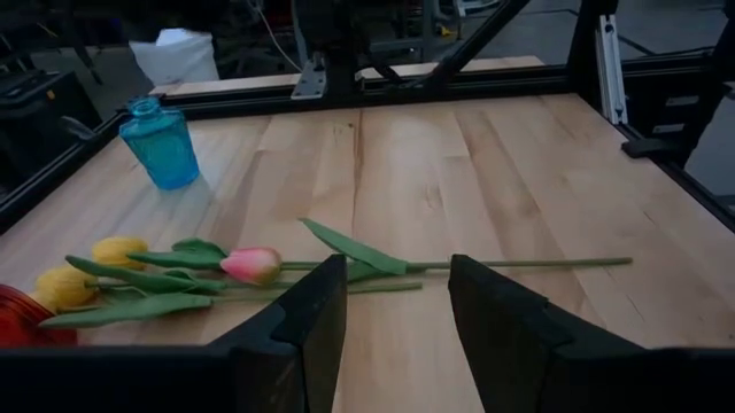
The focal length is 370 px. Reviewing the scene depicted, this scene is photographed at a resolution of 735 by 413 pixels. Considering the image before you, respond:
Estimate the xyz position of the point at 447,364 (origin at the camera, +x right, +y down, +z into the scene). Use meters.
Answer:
(0.052, 0.104, 0.250)

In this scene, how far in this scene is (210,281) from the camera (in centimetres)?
31.4

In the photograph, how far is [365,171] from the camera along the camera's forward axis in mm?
445

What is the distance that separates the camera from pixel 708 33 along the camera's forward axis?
9.463ft

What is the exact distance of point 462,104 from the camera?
56.5 cm

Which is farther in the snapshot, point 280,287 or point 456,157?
point 456,157

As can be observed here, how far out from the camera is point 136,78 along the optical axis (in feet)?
10.84

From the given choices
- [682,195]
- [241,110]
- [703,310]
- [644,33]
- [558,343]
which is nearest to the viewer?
[558,343]

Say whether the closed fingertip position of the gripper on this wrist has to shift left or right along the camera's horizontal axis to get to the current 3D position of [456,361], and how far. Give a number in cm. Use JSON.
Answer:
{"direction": "right", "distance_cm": 4.8}

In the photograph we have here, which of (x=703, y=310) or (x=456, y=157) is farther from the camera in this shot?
(x=456, y=157)

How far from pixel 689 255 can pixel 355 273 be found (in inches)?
10.81

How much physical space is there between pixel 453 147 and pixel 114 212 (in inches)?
16.16

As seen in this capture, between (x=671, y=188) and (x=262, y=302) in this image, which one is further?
(x=671, y=188)

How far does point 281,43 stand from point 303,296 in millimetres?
3324

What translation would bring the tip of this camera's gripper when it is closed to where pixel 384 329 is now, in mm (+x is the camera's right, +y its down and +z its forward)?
(0, 69, 166)

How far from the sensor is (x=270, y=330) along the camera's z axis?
0.209ft

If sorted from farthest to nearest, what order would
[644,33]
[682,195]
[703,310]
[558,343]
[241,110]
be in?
1. [644,33]
2. [241,110]
3. [682,195]
4. [703,310]
5. [558,343]

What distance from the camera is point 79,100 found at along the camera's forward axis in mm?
2144

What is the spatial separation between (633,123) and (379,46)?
2.95 metres

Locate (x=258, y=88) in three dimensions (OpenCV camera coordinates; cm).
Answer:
(-19.1, -20.8, 63.5)

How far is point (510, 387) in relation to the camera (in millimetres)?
72

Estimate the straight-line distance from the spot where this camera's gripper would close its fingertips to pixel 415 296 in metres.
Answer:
0.20

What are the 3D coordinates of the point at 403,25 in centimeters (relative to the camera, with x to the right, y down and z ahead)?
(30.2, -167.0, 334.6)

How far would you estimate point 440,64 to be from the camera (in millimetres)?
575

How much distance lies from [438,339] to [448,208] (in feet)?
0.49

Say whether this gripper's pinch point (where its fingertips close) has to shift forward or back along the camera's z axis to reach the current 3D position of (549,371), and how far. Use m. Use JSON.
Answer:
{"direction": "back", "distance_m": 0.051}

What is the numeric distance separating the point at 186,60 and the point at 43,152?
2.998ft
